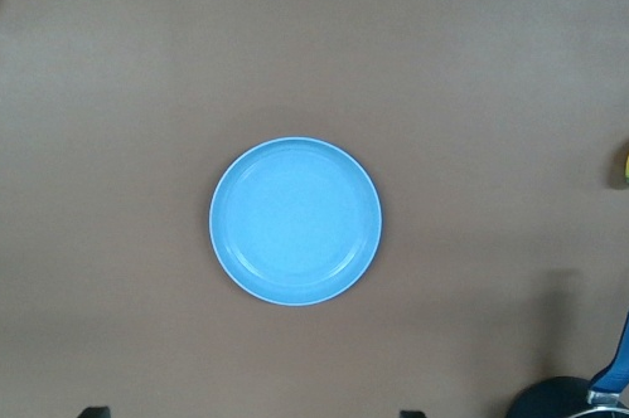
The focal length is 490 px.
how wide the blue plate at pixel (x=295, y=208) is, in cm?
20.0 centimetres

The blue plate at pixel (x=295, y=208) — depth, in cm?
57.8 centimetres

